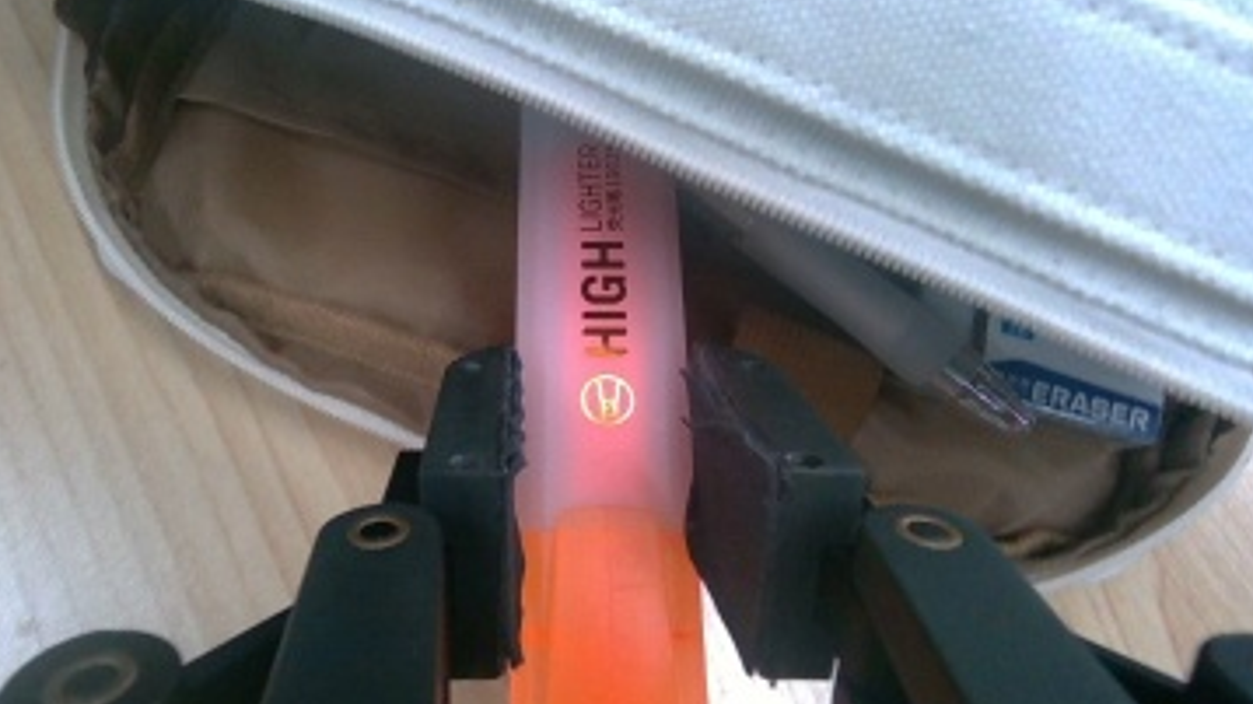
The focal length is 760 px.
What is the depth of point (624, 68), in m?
0.085
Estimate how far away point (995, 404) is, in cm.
13.2
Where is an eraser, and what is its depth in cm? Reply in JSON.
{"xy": [1083, 404], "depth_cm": 13.0}
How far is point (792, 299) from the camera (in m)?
0.137
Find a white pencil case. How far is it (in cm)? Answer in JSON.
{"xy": [883, 103], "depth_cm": 7.8}
